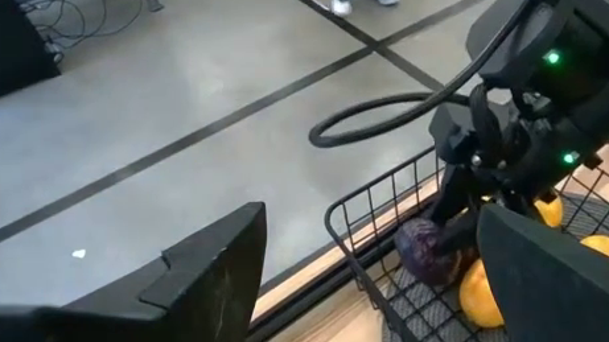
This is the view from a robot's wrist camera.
Which is farther out, the spot at pixel 53,273 or the spot at pixel 389,83? -> the spot at pixel 389,83
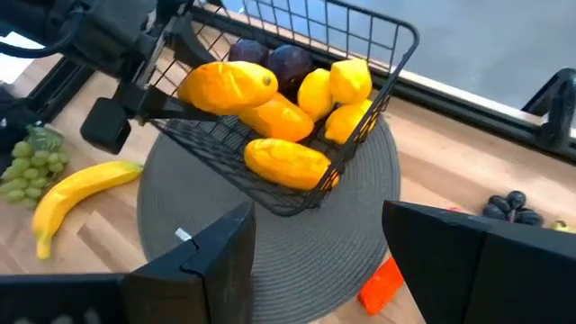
Which is farther out, the spot at pixel 479,152 or the spot at pixel 229,148? -> the spot at pixel 229,148
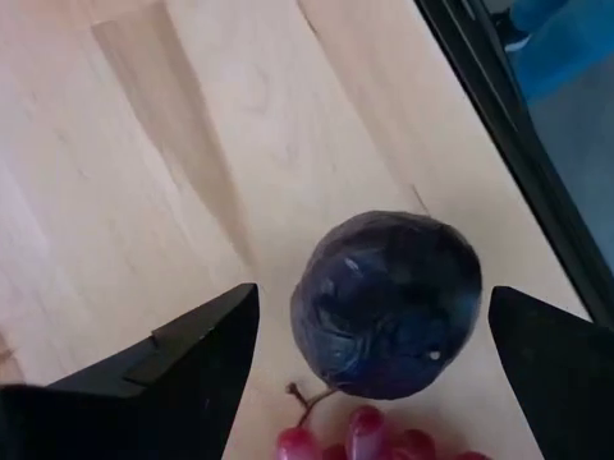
Which is farther out, the spot at pixel 562,286 or the spot at pixel 609,169? -> the spot at pixel 609,169
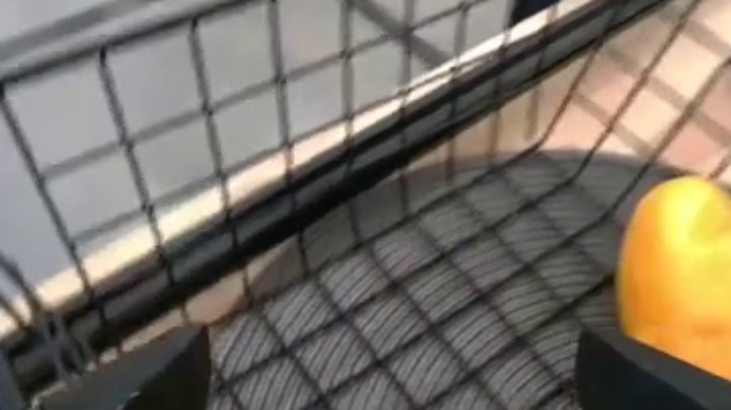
Which is farther out, the spot at pixel 55,244 or the spot at pixel 260,210? -> the spot at pixel 55,244
